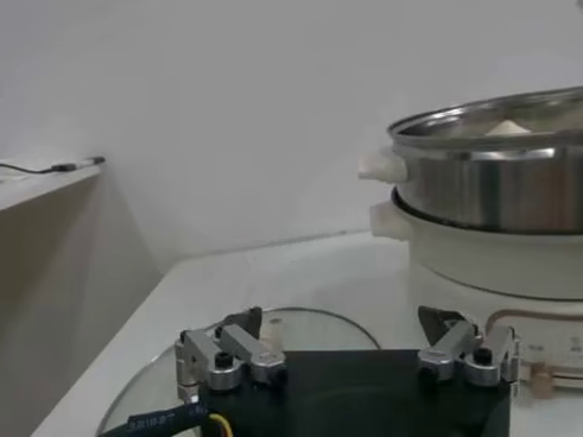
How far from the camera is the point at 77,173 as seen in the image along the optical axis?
2.234 feet

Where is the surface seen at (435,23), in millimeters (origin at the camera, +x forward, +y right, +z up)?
(611, 231, 314)

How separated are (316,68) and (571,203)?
49.2cm

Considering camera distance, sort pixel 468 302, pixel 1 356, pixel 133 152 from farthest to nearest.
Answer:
pixel 1 356, pixel 133 152, pixel 468 302

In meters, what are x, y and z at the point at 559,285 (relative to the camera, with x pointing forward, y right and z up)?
(0.277, 0.202, -0.050)

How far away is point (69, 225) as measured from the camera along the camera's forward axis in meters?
0.78

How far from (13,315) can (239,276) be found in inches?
21.03

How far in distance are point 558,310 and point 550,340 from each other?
0.088 feet

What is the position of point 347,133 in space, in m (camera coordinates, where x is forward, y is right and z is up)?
(0.682, 0.099, 0.149)

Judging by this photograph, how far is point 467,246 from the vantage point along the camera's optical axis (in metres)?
0.31

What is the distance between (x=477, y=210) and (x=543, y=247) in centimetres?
5.3

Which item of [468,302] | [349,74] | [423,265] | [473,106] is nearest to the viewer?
[468,302]

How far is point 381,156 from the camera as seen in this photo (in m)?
0.38

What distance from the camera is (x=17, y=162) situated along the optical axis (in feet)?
2.49

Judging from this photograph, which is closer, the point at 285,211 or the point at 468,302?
the point at 468,302

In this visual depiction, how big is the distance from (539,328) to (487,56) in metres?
0.50

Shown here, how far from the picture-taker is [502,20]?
1.964 feet

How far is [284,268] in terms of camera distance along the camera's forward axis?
2.130 feet

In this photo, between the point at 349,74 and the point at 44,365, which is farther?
the point at 44,365

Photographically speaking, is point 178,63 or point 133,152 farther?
point 133,152

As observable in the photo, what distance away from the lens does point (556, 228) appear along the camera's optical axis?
0.849 feet

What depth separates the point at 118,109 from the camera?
0.71 m

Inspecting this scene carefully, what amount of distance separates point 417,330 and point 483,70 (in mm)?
459
